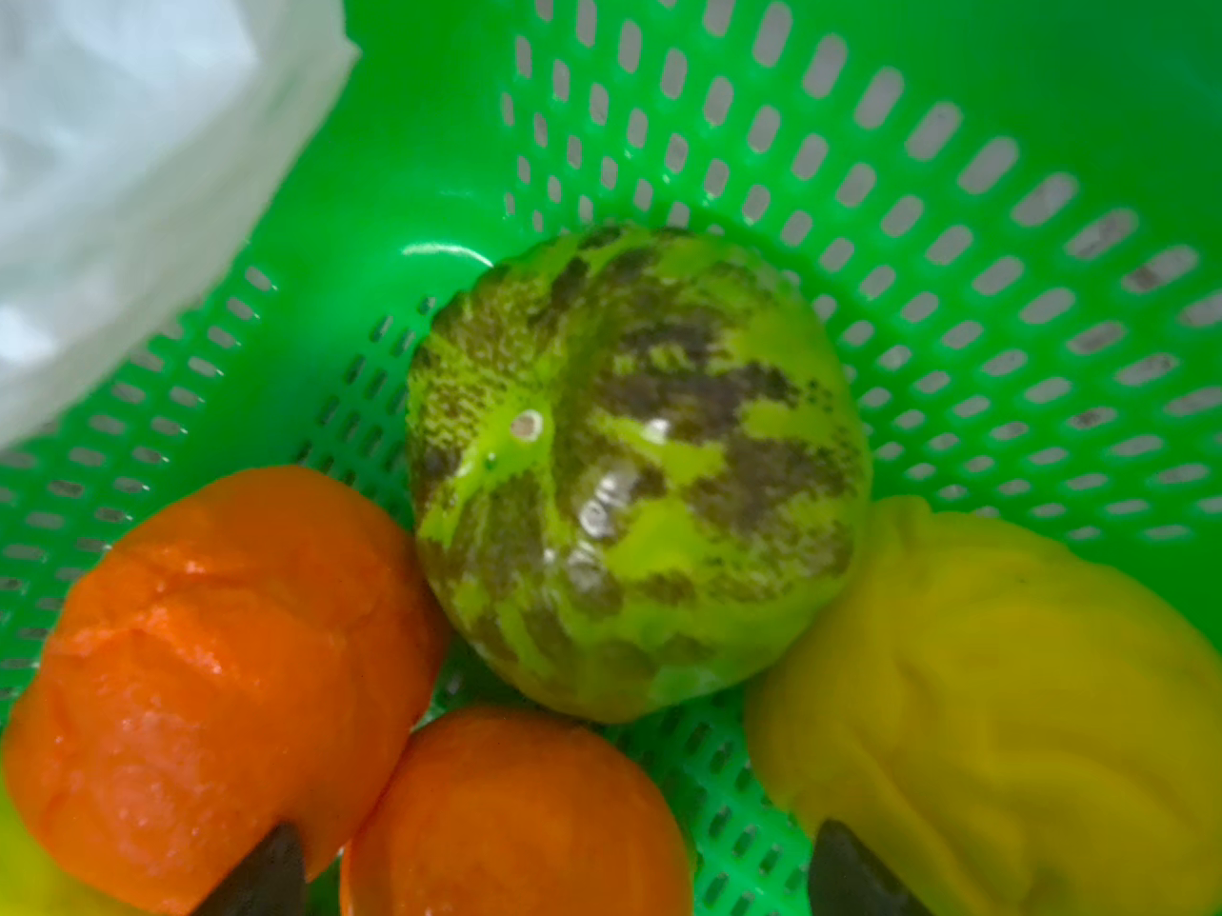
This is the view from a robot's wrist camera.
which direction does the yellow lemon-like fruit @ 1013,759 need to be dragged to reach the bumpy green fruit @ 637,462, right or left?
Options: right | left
left
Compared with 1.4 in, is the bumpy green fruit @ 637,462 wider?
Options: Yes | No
Yes
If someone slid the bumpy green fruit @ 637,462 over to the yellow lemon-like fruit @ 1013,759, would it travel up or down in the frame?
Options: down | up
down
